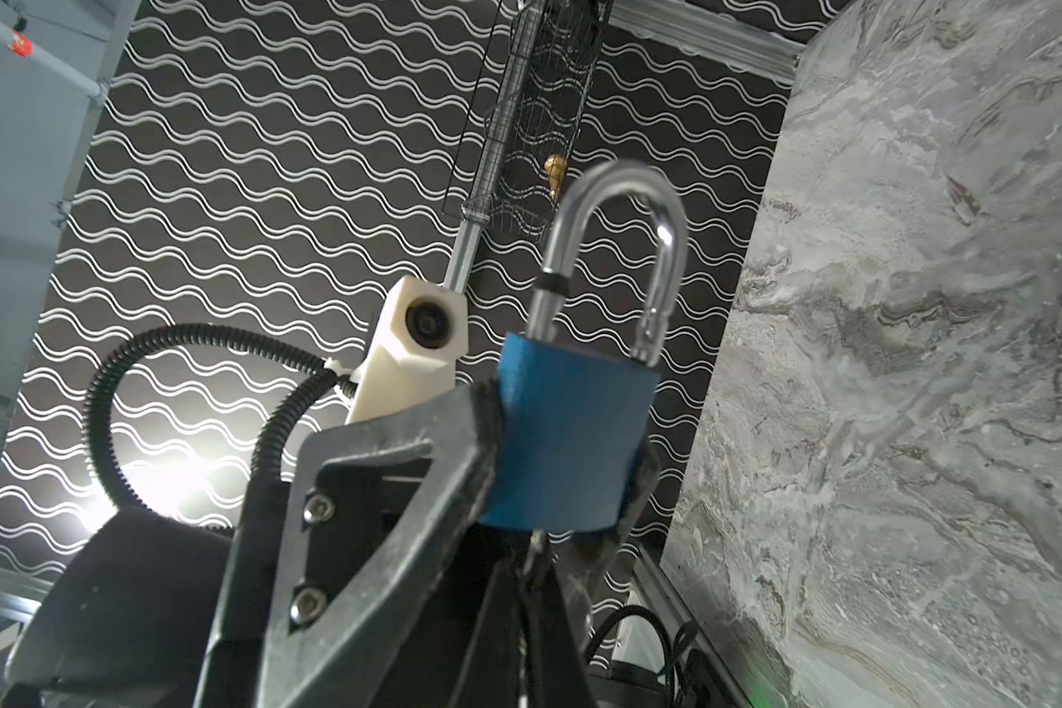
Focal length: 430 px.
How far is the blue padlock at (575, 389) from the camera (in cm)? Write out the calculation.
Actual size ≈ 6.8 cm
Edge pixels: (544, 530), (626, 161)
Apparent size = √((626 − 544)² + (530 − 161)²) = 378 px
Distance = focal length × actual size / apparent size = 430 × 6.8 / 378 = 7.7 cm
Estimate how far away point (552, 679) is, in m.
0.062
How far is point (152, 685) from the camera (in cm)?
14.1
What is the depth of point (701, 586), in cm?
49.2
